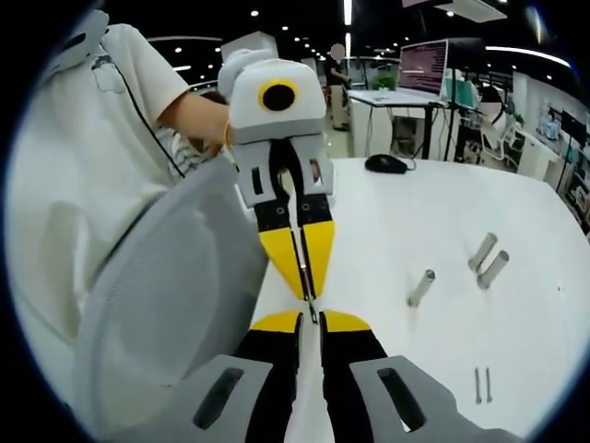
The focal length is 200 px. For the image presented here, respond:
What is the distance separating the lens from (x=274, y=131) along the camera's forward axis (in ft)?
0.47

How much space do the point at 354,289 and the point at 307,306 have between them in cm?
6.3

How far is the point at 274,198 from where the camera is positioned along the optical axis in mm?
131

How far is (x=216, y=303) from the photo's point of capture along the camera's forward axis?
228 millimetres

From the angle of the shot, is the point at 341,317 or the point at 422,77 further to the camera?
the point at 422,77

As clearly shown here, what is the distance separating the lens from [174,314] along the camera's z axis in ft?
0.59

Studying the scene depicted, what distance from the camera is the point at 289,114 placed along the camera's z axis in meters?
0.13

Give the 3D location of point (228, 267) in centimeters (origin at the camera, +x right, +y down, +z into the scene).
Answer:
(-10.8, 5.9, 25.8)

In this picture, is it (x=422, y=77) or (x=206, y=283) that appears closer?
(x=206, y=283)

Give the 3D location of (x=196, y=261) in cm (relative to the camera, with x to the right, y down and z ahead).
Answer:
(-13.8, 4.6, 22.0)

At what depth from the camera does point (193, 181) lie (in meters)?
0.23

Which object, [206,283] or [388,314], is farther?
[206,283]

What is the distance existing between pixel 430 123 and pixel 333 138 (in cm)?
257.5

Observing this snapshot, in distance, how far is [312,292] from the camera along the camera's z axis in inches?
4.49

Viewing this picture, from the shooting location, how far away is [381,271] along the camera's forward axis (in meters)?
0.25

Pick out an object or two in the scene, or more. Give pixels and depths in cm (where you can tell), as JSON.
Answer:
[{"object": "thin cotter pin", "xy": [313, 311]}, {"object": "black mouse", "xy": [385, 163], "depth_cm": 43.3}]

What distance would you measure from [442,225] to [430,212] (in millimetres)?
38

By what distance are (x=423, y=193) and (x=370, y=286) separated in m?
0.26
